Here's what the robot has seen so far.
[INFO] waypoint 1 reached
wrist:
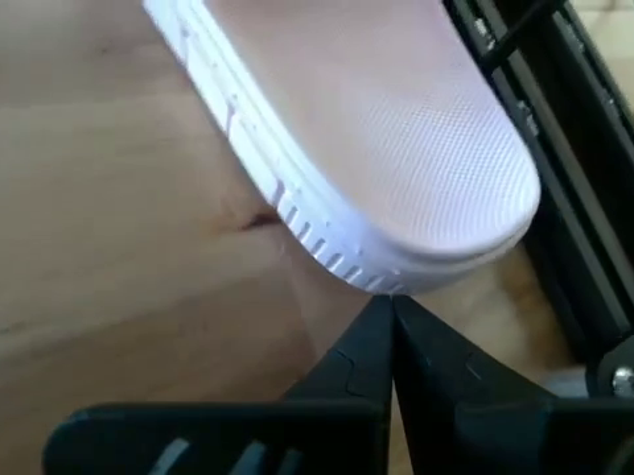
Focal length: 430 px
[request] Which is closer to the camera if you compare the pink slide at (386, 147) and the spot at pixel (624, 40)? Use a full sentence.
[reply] Weighing the pink slide at (386, 147) against the spot at pixel (624, 40) for camera distance, the nearer is the pink slide at (386, 147).
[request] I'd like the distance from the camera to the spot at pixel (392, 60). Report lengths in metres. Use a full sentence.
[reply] The spot at pixel (392, 60) has a depth from the camera of 0.121m.
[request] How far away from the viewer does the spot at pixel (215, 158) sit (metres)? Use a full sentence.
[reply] The z-distance from the camera to the spot at pixel (215, 158) is 0.127m.
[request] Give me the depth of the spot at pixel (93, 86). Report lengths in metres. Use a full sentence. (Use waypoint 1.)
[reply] The camera is separated from the spot at pixel (93, 86) by 0.123m.
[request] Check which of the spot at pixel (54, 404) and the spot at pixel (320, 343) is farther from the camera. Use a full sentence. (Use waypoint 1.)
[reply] Of the spot at pixel (54, 404) and the spot at pixel (320, 343), the more distant from the viewpoint is the spot at pixel (320, 343).
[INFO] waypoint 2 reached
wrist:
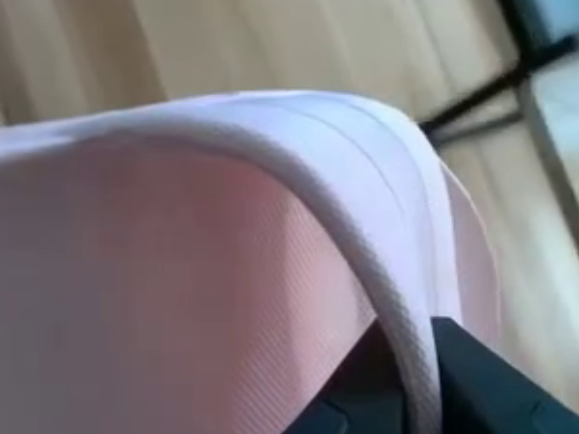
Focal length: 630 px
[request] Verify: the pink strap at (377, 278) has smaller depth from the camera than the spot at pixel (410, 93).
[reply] yes
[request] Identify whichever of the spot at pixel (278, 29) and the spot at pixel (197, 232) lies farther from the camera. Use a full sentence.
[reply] Of the spot at pixel (278, 29) and the spot at pixel (197, 232), the one sitting further away is the spot at pixel (278, 29).
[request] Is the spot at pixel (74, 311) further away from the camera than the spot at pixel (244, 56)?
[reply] no
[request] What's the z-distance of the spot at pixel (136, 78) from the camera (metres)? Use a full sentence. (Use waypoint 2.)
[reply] The camera is separated from the spot at pixel (136, 78) by 0.376m.
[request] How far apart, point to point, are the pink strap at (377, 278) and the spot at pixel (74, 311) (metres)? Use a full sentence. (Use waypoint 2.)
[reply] distance from the pink strap at (377, 278) to the spot at pixel (74, 311) is roughly 0.073m
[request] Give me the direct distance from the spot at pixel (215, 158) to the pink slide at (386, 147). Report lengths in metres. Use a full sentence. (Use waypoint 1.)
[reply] The segment joining the spot at pixel (215, 158) and the pink slide at (386, 147) has a length of 0.050m.
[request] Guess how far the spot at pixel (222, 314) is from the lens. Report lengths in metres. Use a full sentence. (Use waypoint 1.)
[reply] The camera sees the spot at pixel (222, 314) at a depth of 0.112m.
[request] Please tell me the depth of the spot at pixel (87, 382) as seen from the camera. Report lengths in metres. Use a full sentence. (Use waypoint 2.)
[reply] In camera coordinates, the spot at pixel (87, 382) has a depth of 0.133m.
